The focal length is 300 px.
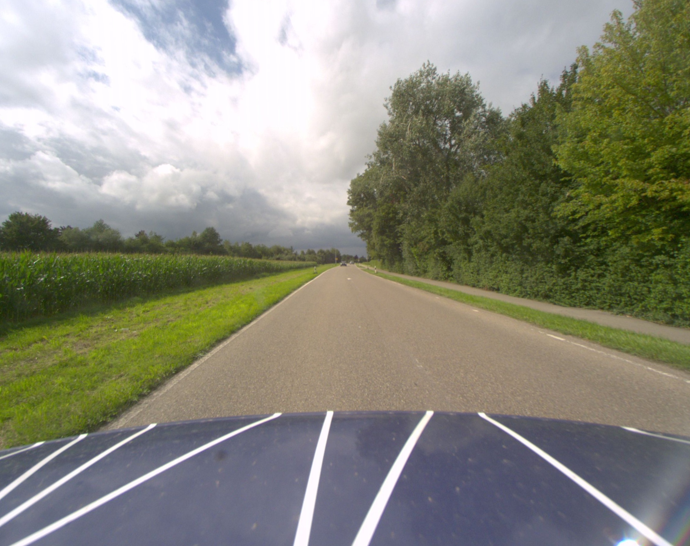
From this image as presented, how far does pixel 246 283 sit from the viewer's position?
70.7ft

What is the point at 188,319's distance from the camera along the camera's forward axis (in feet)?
27.6

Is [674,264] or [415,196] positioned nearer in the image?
[674,264]

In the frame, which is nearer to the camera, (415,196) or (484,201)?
(484,201)

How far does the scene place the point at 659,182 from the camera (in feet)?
29.9

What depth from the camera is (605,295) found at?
11263 mm

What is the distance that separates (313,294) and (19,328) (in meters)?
10.0

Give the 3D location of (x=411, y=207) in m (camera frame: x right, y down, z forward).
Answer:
(7.00, -7.00, 31.59)

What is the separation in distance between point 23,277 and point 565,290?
1861cm

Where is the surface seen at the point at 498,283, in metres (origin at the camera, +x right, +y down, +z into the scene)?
(8.99, 0.62, 17.96)

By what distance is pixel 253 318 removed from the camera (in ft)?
27.3

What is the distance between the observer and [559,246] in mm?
12727

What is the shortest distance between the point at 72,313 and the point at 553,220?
18417 millimetres

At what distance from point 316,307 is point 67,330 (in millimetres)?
7010

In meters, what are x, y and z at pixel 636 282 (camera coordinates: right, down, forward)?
(9.59, 0.28, 10.28)

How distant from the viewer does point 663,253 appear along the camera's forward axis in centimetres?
927

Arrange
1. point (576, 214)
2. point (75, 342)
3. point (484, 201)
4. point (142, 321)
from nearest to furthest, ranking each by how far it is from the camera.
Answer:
1. point (75, 342)
2. point (142, 321)
3. point (576, 214)
4. point (484, 201)

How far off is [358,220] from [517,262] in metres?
37.3

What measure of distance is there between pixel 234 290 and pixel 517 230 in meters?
14.9

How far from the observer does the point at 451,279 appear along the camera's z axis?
2682 cm

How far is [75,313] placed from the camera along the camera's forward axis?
32.4 ft

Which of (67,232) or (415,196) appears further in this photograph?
(67,232)

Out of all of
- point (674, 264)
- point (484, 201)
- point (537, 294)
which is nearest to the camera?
point (674, 264)
